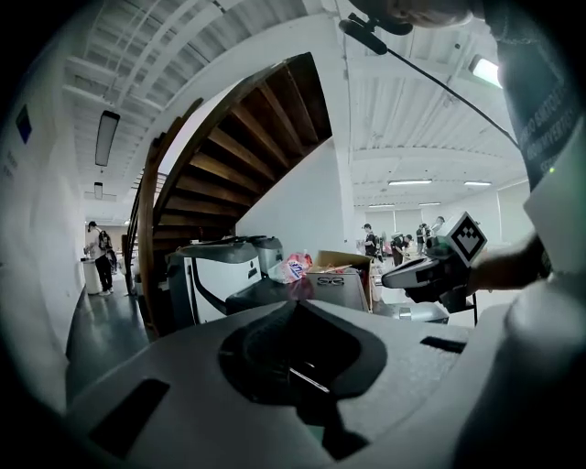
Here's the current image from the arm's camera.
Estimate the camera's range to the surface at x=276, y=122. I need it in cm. 115 cm, roughly.
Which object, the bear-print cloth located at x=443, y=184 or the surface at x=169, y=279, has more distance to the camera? I can't answer that: there isn't a bear-print cloth in the photo.
